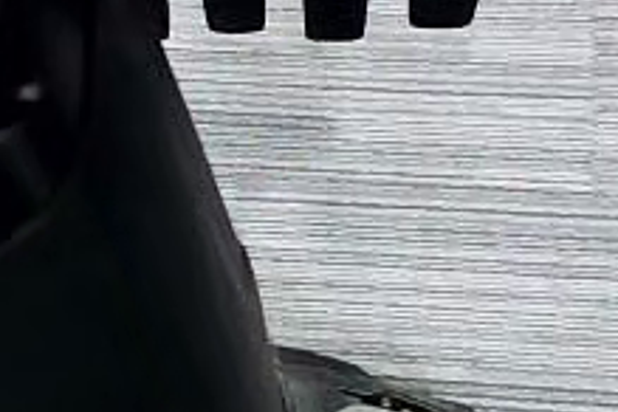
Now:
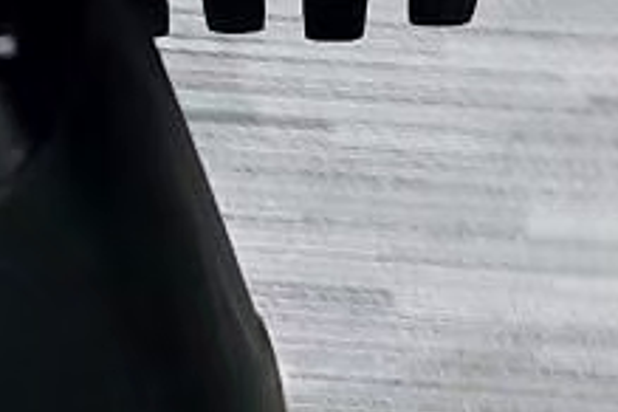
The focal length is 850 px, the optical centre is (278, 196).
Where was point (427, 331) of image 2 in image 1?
[368, 152]
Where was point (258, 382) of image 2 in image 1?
on the gripper
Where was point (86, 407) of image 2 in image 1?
on the gripper
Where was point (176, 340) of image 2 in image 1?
on the gripper
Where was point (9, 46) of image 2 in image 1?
on the gripper
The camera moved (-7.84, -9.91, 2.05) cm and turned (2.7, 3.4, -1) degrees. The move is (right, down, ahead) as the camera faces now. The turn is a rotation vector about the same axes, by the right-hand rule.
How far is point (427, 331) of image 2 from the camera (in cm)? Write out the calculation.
In image 1: (368, 152)
Lens distortion: small
Corrected for the turn = (368, 152) rotated by (-2.7, -3.4, 1) degrees = (318, 193)
Disparity in y = 193 − 331 = -138 px
Pixels from centre = 193 − 196 = -3 px
Depth = (focal length × move down − pixels from centre × move ahead) / disparity = (850 × (-9.91) − (-3) × 2.05) / (-138) = (-8423.5 − (-6.15)) / (-138) = -8417.35 / (-138) = 61.0 cm
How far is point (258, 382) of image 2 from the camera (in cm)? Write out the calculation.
In image 1: it moves with the camera, so can't triangulate
Depth ≈ 7.2 cm
